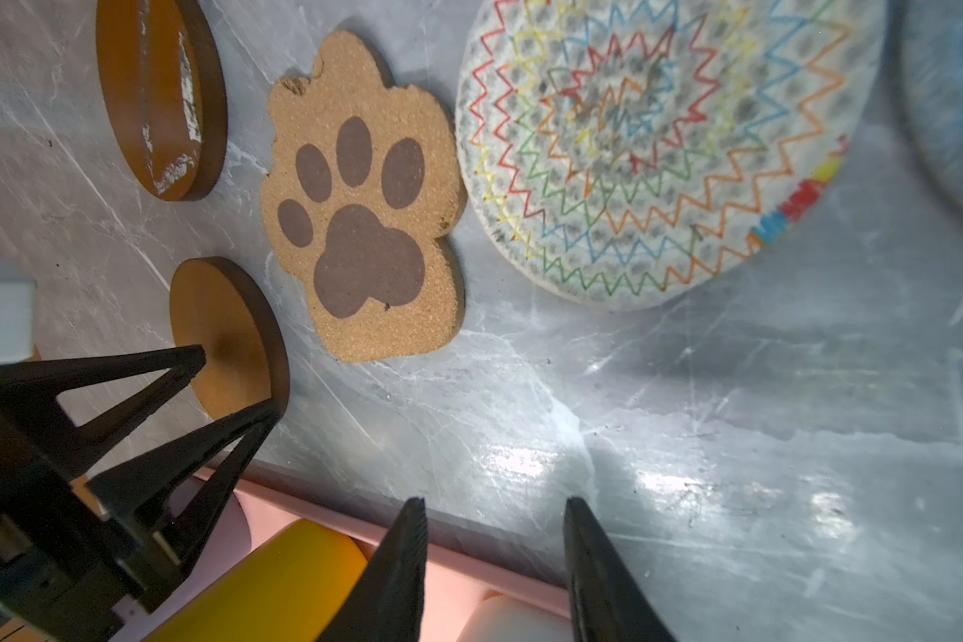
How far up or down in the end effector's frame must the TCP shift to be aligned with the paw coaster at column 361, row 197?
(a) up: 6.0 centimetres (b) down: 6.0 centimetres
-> a
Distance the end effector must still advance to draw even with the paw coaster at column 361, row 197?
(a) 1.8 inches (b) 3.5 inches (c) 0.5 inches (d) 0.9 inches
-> b
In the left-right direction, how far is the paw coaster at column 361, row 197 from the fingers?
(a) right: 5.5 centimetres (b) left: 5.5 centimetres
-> b
